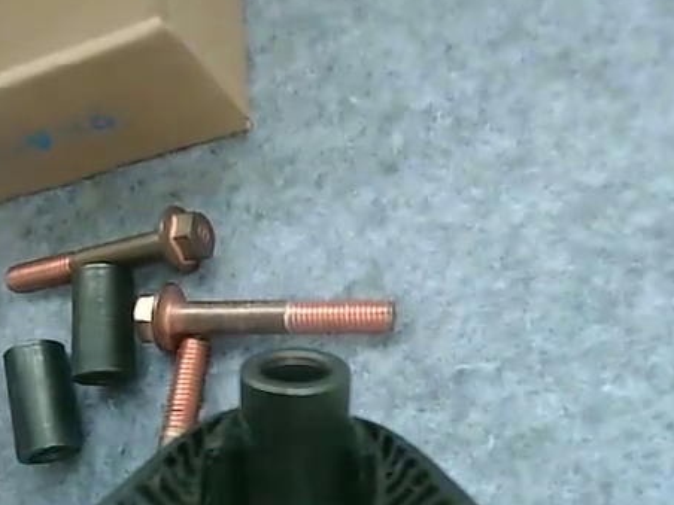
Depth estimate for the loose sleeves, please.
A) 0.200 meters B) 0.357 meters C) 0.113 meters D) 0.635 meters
A) 0.200 meters
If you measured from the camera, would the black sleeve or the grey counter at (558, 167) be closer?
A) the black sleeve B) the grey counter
A) the black sleeve
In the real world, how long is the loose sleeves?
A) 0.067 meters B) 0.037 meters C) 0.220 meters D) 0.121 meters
B) 0.037 meters
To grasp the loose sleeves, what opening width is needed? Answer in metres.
0.018 meters
